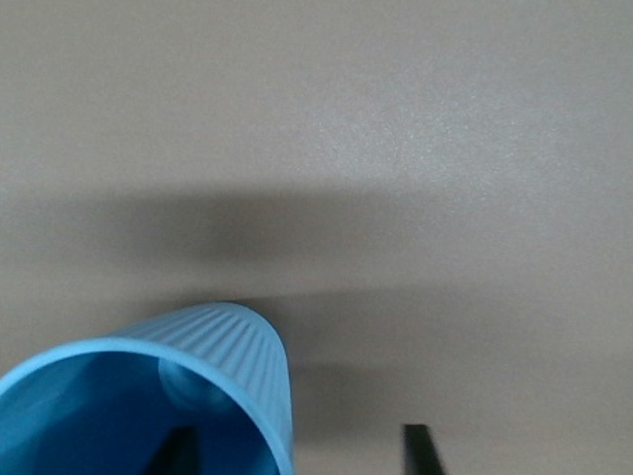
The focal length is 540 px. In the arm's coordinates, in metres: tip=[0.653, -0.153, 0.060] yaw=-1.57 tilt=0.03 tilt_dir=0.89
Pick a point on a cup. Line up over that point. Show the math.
Cup: at (199, 361)
Going straight down, the gripper lands at: (299, 449)
Error right in the picture ≈ -0.020 m
Error up in the picture ≈ 0.039 m
Picture right, in the arm's axes = (cos(yaw), sin(yaw)) = (cos(-1.57), sin(-1.57)) = (0.001, -1.000)
Picture up, in the arm's axes = (-sin(yaw), cos(yaw)) = (1.000, 0.001)
Move = error right · picture right + error up · picture up = -0.020 · (0.001, -1.000) + 0.039 · (1.000, 0.001) = (0.039, 0.020) m
Target = tip + move = (0.653, -0.153) + (0.039, 0.020) = (0.692, -0.133) m
Distance to move = √(0.039² + 0.020²) = 0.044 m
Lined up before moving (within 0.02 m)? 0.044 ≥ 0.02, so no
